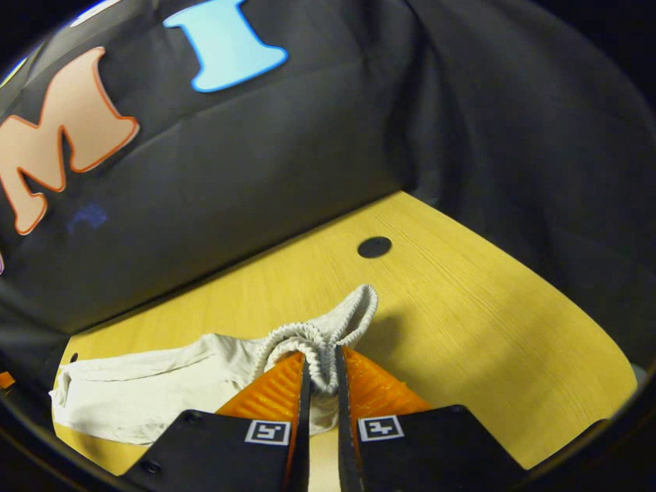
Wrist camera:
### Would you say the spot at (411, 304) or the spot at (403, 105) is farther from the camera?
The spot at (403, 105).

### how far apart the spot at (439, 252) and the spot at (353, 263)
13.5 cm.

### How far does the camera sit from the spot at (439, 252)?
34.6 cm.

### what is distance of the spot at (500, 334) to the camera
20.7 cm.

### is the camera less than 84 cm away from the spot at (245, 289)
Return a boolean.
True

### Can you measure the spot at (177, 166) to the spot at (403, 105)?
40.4 cm.

